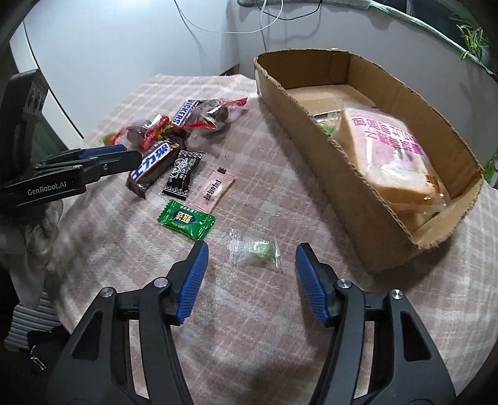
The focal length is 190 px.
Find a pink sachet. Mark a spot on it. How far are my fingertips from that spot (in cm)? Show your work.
Where the fingertips would meet: at (251, 249), depth ≈ 12.9 cm
Pink sachet: at (215, 188), depth ≈ 16.4 cm
Forward = object depth - fingertip depth = 16.4 - 12.9 = 3.5 cm
Right of the fingertips ≈ -3.1 cm
Down from the fingertips ≈ -4.3 cm
Total distance = √(forward² + right² + down²) = √(3.5² + (-3.1)² + (-4.3)²) = 6.4 cm
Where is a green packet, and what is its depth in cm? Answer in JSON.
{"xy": [186, 220], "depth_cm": 15.1}
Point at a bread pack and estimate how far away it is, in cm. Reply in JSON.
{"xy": [395, 150], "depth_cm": 11.6}
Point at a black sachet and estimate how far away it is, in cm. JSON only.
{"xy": [184, 173], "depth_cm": 17.1}
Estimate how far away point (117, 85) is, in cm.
30.4
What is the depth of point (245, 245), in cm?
14.0
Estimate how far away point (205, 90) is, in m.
0.27
